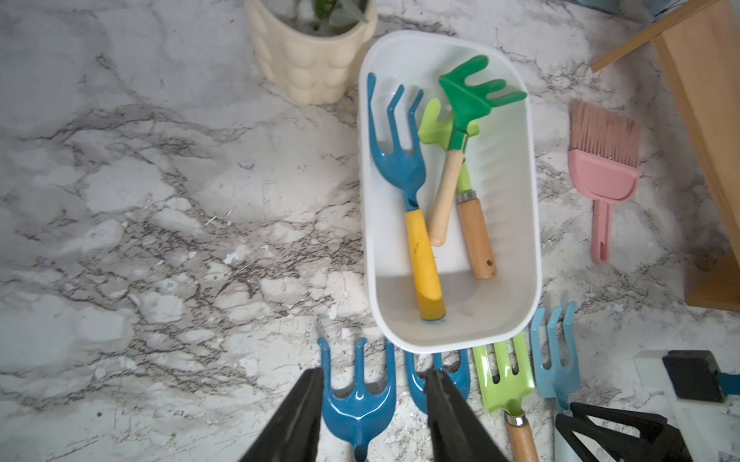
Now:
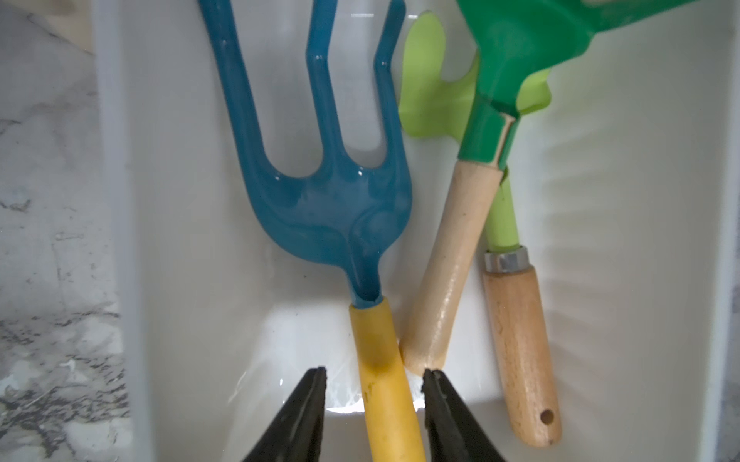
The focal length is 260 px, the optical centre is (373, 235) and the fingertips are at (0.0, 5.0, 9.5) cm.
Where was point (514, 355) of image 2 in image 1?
[473, 236]
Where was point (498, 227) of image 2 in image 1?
[462, 181]
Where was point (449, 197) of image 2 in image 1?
[445, 163]
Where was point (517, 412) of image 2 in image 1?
[477, 263]
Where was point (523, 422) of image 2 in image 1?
[480, 268]
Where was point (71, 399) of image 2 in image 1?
[264, 266]
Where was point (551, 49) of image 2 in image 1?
[478, 112]
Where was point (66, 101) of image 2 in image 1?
[274, 120]
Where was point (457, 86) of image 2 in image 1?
[444, 123]
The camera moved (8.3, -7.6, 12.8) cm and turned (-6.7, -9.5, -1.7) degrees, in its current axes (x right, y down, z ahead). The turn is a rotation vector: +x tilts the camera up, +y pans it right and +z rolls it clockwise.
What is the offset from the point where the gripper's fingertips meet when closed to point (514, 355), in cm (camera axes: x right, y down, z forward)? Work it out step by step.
In image 1: (473, 236)
Lens distortion: small
Without the rotation = (473, 236) rotated by (6.7, 9.5, 1.7) degrees = (528, 208)
Shift in y = 208 - 355 = -147 px
Pixels from centre = 208 - 235 = -27 px
Depth = (focal length · move down - pixels from centre · move ahead) / shift = (260 · (-7.6) - (-27) · 12.8) / (-147) = (-1976 - (-345.6)) / (-147) = -1630.4 / (-147) = 11.1 cm
Right of the camera ≈ 6.0 cm
Down from the camera ≈ 4.8 cm
From the fingertips = (right, down, depth) - fingertips = (6.0, 4.8, 11.1) - (0.0, 5.0, 9.5) = (6.0, -0.2, 1.6) cm
Between the fingers? no
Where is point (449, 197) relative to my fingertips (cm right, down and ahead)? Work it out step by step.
In image 1: (445, 163)
Lens distortion: small, but non-square pixels can throw off triangulation
Depth ≈ 10.0 cm
Right of the camera = (x - centre x) · depth / focal length = (449 - 373) · 10.0 / 260 = 2.9 cm
Down from the camera = (y - centre y) · depth / focal length = (197 - 235) · 10.0 / 260 = -1.5 cm
From the fingertips = (right, down, depth) - fingertips = (2.9, -1.5, 10.0) - (0.0, 5.0, 9.5) = (2.9, -6.5, 0.5) cm
Between the fingers? no
